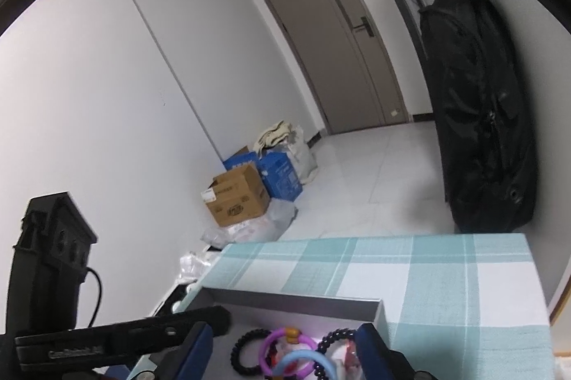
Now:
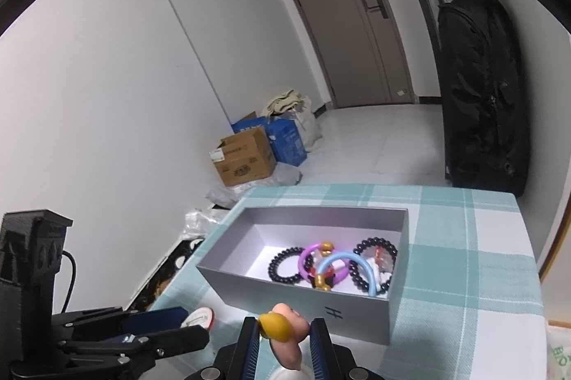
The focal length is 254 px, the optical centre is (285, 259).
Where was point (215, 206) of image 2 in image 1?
[210, 247]
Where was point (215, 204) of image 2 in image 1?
[210, 245]
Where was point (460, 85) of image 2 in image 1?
[453, 103]
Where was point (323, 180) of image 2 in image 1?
[319, 214]
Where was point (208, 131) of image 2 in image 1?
[199, 170]
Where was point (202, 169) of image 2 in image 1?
[195, 209]
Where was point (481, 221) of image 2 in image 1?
[485, 280]
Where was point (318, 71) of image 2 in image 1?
[309, 98]
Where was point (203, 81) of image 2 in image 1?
[191, 118]
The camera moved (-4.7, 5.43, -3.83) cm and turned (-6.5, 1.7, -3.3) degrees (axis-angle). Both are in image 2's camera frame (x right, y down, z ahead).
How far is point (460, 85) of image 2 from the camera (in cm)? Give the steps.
In image 1: (453, 103)
Lens distortion: too large to triangulate
Depth by eye: about 26.3 cm
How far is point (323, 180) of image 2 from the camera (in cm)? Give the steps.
In image 1: (319, 214)
Lens distortion: small
Without the rotation = (319, 214) rotated by (6.5, -1.7, 3.3) degrees = (316, 186)
Disparity in x = 316 - 323 = -7 px, too small to triangulate
Depth by eye: about 124.7 cm
